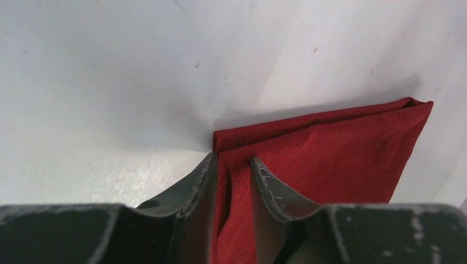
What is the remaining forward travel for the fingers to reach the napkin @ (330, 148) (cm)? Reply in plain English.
Something like 4 centimetres.

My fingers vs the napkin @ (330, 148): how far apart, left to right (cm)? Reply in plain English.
Close to 8 centimetres right.

